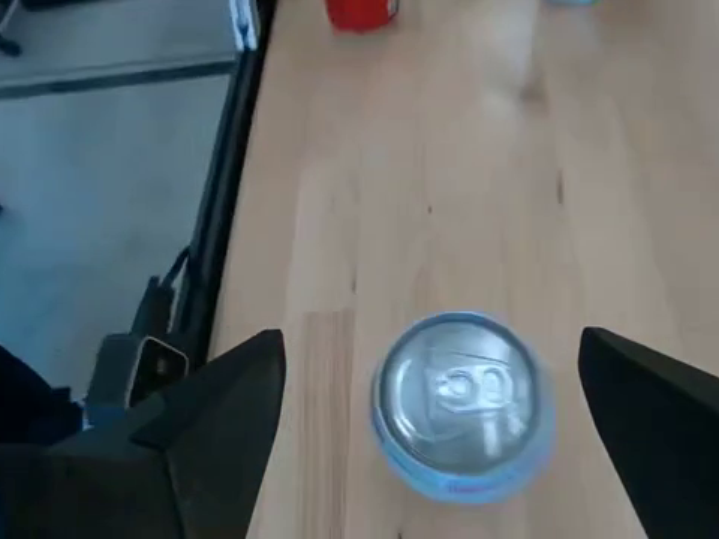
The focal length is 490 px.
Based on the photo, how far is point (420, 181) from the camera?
1.135ft

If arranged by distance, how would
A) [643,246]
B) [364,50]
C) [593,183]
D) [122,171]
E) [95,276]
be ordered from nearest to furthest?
[643,246] → [593,183] → [364,50] → [95,276] → [122,171]

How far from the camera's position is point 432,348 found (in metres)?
0.165

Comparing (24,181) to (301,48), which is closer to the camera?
(301,48)

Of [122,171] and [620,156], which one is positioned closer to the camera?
[620,156]

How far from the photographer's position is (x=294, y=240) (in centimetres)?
34.5

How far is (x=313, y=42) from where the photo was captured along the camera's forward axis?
1.446 feet

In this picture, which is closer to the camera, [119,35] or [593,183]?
[593,183]

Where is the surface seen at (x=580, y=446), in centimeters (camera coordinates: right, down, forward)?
(11.6, 9.3, 24.8)

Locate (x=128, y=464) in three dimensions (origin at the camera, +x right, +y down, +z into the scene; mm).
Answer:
(-25, 21, 54)

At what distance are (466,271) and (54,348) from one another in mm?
1371

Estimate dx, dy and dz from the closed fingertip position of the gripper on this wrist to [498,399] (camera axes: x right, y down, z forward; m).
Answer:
(0.028, 0.023, 0.044)

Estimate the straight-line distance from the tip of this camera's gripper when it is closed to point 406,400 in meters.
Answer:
0.055

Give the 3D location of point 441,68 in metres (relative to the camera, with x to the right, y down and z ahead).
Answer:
(0.067, -0.165, 0.394)

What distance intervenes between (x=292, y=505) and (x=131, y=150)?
163.1cm

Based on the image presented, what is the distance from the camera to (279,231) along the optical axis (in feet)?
1.153

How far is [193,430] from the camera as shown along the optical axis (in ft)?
0.219

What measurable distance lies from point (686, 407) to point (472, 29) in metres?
0.410

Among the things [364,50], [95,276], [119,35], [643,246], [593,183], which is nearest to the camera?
[643,246]

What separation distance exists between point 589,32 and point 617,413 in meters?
0.392

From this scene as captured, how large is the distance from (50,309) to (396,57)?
4.464 ft

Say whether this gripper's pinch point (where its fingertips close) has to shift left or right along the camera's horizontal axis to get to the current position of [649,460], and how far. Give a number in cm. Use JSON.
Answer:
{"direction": "right", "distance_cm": 3.2}

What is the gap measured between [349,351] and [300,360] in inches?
1.23

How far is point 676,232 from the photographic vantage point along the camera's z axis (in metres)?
0.290

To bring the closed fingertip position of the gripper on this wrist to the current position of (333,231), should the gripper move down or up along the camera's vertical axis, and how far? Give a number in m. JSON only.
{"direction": "up", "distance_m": 0.045}

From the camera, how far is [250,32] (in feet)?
1.464

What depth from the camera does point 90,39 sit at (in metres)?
1.991
